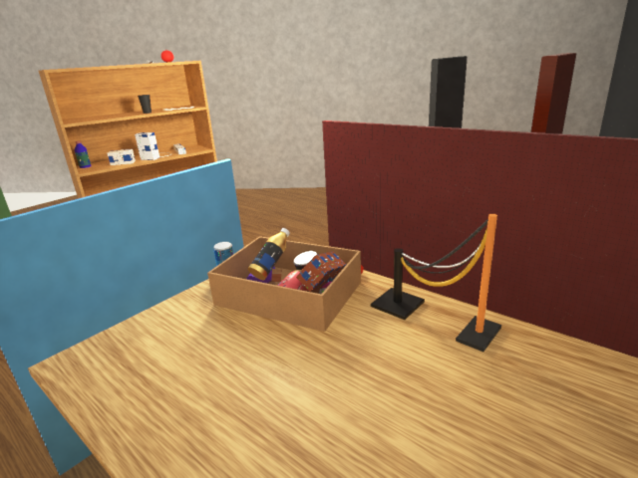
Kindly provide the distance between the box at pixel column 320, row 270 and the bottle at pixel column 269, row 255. Roughly 18 centimeters in a straight line.
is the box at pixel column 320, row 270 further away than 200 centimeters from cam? No
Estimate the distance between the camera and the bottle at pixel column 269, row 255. It's about 130 centimeters away.
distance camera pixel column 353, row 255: Estimated at 139 centimeters.
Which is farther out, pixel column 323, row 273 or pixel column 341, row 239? I think pixel column 341, row 239.
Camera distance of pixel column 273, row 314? 124 centimeters from the camera.
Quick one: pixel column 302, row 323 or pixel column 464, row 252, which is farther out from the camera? Pixel column 464, row 252 is more distant.
